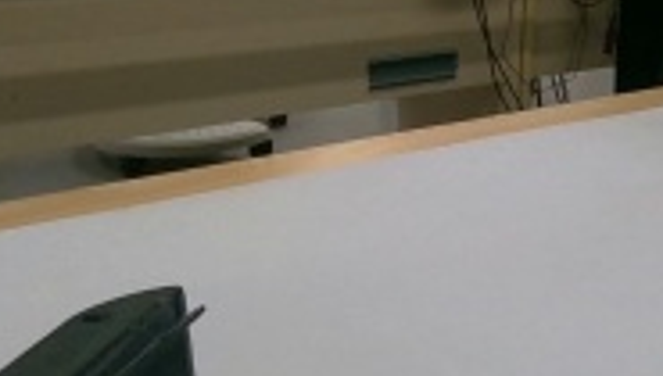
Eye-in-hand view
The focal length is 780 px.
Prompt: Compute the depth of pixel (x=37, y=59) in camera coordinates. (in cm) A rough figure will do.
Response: 142

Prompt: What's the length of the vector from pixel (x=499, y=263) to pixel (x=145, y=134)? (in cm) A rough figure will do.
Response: 124

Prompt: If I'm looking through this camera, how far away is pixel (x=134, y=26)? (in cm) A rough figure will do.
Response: 145

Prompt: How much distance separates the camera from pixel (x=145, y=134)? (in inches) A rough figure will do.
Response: 60

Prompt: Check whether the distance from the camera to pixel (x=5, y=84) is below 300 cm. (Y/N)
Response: Y

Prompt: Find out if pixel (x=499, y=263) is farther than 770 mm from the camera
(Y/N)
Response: N

